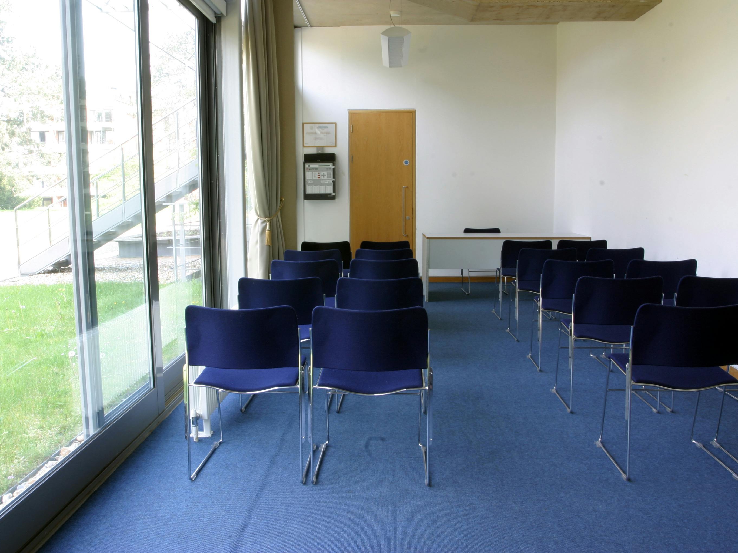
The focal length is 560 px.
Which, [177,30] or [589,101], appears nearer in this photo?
[177,30]

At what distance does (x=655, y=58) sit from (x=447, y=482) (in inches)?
174

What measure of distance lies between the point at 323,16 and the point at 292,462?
6.21 meters

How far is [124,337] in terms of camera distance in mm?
2875

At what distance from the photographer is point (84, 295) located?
8.16ft

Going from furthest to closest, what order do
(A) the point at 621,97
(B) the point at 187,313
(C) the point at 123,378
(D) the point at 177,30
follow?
(A) the point at 621,97
(D) the point at 177,30
(C) the point at 123,378
(B) the point at 187,313

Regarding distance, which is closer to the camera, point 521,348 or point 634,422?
point 634,422

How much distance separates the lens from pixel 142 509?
2.23 meters

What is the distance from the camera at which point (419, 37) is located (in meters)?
7.65

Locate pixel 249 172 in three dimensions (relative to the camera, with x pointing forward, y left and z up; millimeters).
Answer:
(5126, 1109, 958)

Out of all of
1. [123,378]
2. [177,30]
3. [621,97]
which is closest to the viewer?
[123,378]

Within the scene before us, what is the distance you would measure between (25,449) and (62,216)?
0.94 m

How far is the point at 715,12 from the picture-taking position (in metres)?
4.09

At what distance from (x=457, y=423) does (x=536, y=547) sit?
1113mm

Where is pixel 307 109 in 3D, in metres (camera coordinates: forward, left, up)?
(7.80, 0.87, 2.34)

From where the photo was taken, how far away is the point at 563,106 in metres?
7.50

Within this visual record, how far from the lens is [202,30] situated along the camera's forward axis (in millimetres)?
4265

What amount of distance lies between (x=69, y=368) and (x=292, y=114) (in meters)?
3.84

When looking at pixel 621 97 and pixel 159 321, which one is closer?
pixel 159 321

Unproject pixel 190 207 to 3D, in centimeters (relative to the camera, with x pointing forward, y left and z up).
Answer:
(399, 129, 49)

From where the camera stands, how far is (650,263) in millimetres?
3772

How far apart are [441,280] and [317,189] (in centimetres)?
223

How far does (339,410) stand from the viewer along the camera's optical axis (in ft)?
10.7
